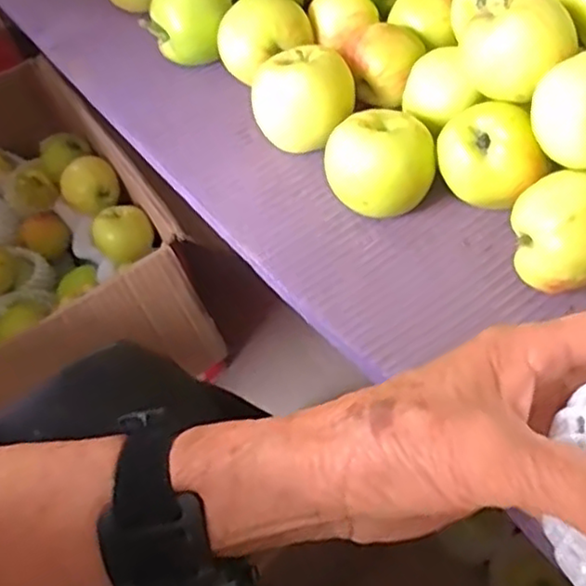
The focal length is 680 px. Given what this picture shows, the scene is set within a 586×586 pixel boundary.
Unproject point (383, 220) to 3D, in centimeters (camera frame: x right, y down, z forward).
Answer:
(5.6, -4.5, 42.0)

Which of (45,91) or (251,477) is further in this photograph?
(45,91)

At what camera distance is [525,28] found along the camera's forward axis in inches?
13.56

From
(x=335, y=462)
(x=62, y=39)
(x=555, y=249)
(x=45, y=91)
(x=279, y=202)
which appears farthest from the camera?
(x=45, y=91)

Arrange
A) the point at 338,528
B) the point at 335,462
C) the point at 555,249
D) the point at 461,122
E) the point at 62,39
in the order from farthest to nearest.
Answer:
1. the point at 62,39
2. the point at 461,122
3. the point at 555,249
4. the point at 338,528
5. the point at 335,462

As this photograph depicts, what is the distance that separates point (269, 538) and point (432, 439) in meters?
0.073

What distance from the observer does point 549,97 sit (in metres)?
0.346

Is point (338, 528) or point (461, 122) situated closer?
point (338, 528)

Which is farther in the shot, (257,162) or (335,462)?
(257,162)

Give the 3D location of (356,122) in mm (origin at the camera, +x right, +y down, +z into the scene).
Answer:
(37, -101, 396)

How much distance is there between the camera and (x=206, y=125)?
19.05 inches

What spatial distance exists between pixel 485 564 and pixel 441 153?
17.48 inches

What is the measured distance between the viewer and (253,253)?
41.9 centimetres

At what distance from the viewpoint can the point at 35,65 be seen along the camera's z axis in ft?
2.739

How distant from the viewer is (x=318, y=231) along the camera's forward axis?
424mm

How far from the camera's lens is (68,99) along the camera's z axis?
2.845ft

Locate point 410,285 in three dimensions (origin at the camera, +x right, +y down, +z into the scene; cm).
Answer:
(6.8, -0.4, 39.1)

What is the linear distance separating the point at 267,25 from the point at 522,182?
215mm

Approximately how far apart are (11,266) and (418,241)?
1.738ft

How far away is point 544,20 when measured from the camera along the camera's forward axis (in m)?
0.348

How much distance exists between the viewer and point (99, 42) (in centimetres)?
55.9

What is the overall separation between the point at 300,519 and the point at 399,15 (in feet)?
1.270

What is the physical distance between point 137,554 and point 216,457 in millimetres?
45
